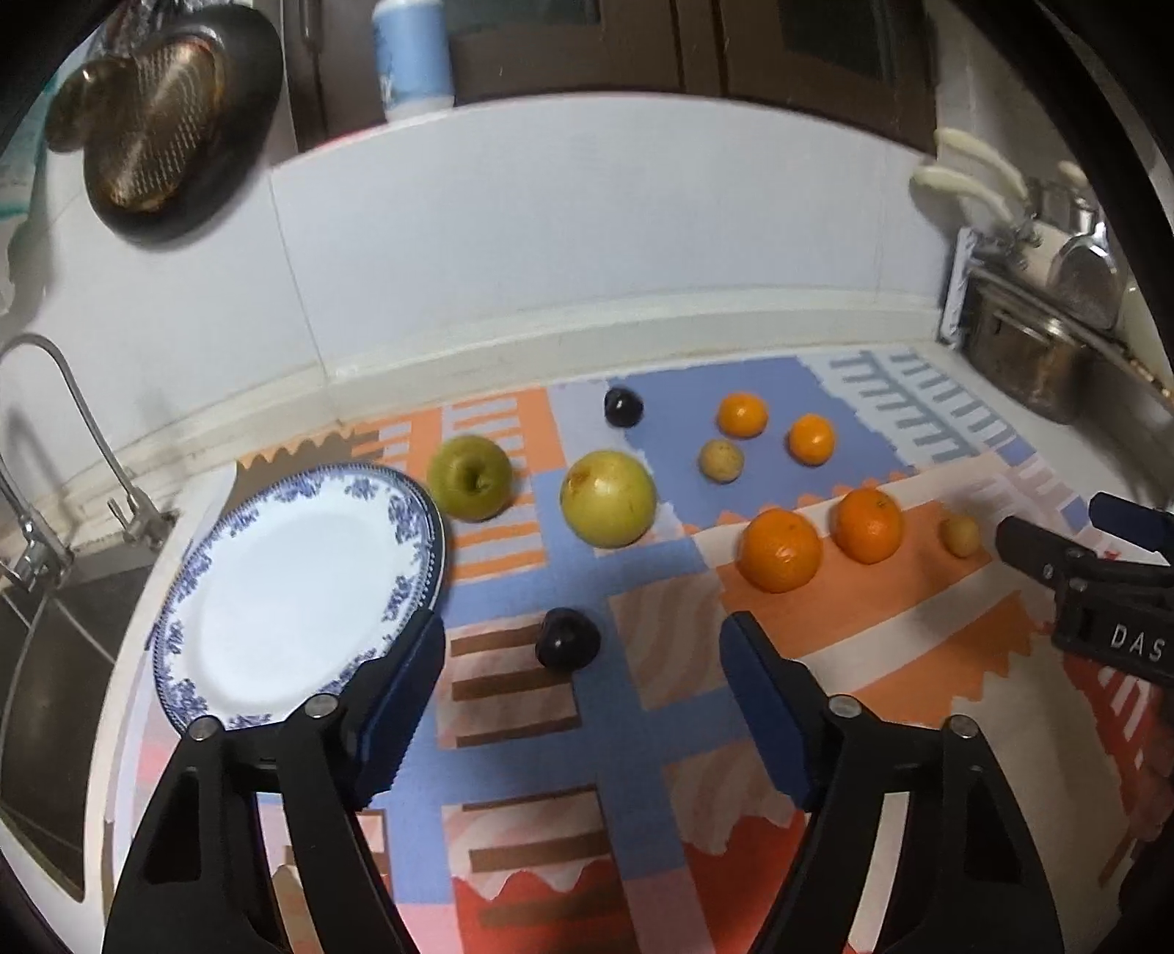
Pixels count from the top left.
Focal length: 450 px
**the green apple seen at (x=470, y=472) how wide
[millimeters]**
48 millimeters

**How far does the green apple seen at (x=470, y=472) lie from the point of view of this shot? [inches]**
9.3 inches

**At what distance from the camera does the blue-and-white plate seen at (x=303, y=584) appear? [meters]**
0.228 meters

